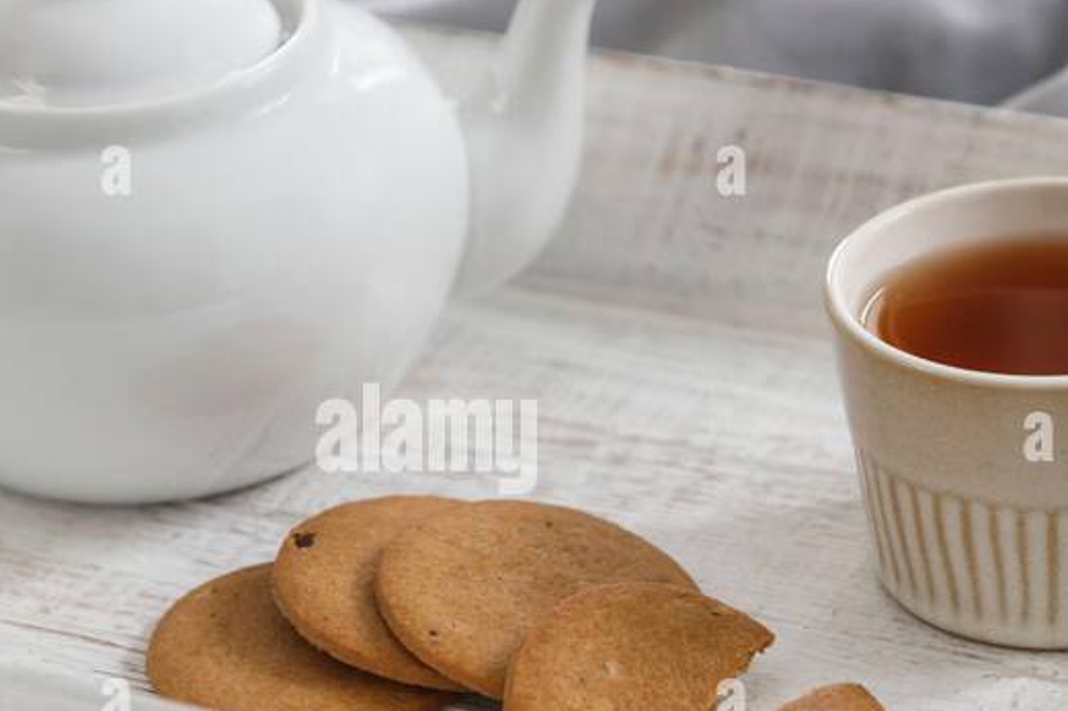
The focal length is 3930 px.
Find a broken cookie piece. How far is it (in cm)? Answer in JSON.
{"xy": [622, 671], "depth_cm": 82.8}
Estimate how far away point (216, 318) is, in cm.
86.6
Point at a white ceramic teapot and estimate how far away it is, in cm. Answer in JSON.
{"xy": [142, 210], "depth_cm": 85.3}
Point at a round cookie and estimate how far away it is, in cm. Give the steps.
Pixel: (503, 578)
Edge pixels: (382, 613), (646, 541)
Size in pixels = sqrt((646 - 382)**2 + (613 - 541)**2) = 274 px
Real size ~ 6.0 cm
Depth = focal length * real size / size in pixels = 3930 * 6.0 / 274 = 86.1 cm
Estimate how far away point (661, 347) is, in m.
0.985
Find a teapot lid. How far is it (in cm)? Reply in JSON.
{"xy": [109, 21], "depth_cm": 85.6}
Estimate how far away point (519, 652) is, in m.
0.831
